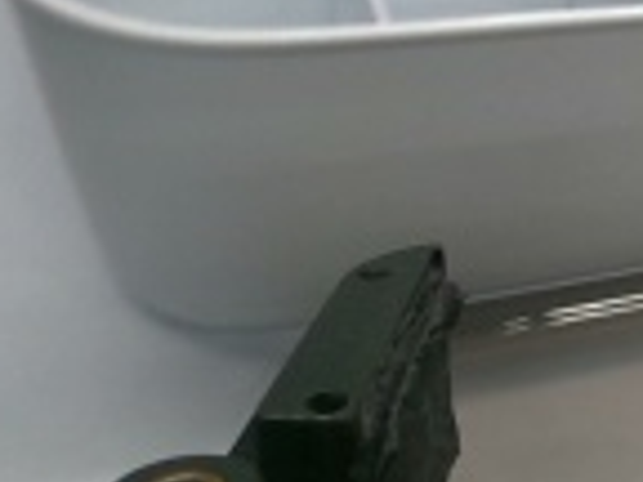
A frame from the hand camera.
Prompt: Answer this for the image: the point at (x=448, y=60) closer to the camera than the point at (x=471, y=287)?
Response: Yes

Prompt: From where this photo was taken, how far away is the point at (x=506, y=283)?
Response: About 20.3 cm

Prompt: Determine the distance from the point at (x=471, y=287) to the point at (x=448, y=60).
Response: About 6.4 cm

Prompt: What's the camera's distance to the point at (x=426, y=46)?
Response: About 15.0 cm

